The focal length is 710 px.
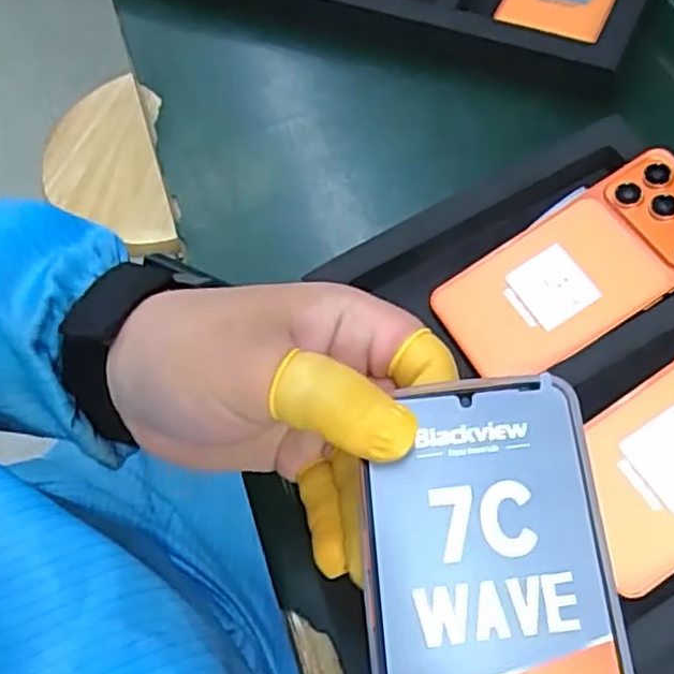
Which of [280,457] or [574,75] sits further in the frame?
[574,75]

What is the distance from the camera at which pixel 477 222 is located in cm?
41.2

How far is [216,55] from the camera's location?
54.7 cm

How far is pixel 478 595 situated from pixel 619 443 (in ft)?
0.50

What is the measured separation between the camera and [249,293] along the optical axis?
0.27 metres

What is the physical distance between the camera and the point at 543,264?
38.2 centimetres

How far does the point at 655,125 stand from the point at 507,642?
33.9 cm

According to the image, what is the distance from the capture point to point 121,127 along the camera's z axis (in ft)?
3.00

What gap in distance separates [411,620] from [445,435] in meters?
0.06

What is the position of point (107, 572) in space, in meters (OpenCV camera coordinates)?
(-0.080, 0.083, 0.266)

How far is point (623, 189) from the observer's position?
1.258 ft

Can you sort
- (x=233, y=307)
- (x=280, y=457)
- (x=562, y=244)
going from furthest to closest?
(x=562, y=244) → (x=280, y=457) → (x=233, y=307)

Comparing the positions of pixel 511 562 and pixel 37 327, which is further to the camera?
pixel 37 327

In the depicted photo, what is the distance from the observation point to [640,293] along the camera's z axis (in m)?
0.36

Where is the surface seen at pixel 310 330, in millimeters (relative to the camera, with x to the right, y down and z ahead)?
(-9, -3, 260)

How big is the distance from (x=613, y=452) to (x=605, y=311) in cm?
7.5

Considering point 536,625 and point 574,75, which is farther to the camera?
point 574,75

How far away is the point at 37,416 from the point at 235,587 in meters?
0.17

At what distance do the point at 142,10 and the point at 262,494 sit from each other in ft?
1.38

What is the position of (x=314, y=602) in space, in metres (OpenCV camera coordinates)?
(-0.009, 0.128, 0.353)

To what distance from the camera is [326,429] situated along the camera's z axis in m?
0.23

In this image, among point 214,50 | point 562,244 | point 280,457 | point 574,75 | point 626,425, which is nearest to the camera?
point 280,457

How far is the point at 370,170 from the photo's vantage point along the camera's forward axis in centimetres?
46.5
